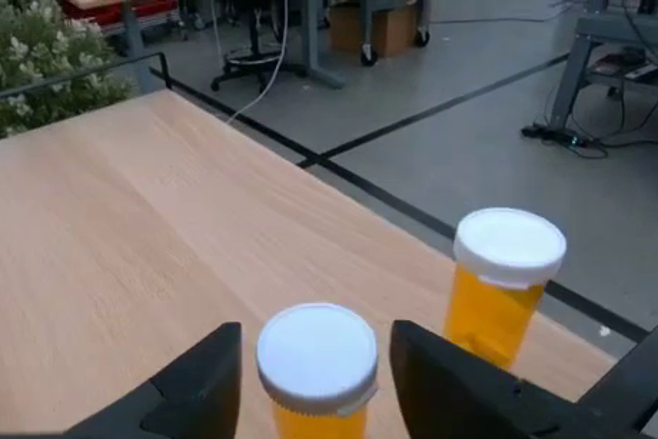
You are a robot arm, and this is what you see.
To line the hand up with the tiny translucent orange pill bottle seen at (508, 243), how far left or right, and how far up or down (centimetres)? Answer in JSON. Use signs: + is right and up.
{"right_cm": 5.1, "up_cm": 1.7}
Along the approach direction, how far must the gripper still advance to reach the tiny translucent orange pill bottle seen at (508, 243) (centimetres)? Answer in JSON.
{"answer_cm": 1.8}
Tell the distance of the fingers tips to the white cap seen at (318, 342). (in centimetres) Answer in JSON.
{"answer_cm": 1.0}
